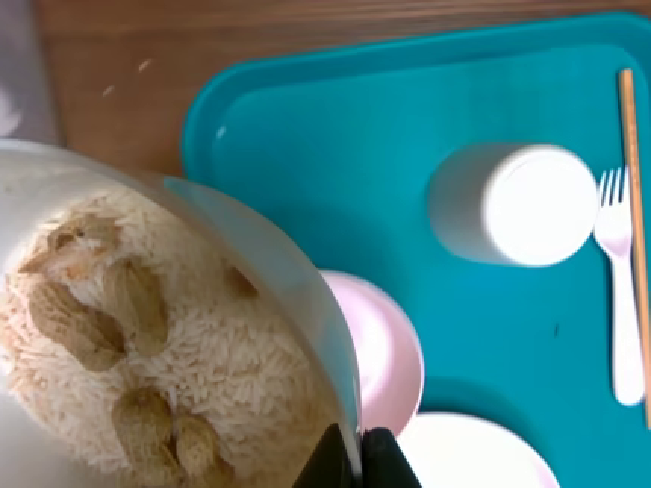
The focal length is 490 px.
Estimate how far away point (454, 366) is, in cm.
32.6
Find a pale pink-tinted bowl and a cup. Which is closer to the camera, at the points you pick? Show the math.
Pale pink-tinted bowl: at (379, 325), depth ≈ 28.8 cm
Cup: at (513, 199), depth ≈ 22.4 cm
Compare the depths: 22.4 < 28.8
Closer to the camera: cup
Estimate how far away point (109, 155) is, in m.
0.295
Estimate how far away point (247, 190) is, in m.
0.300
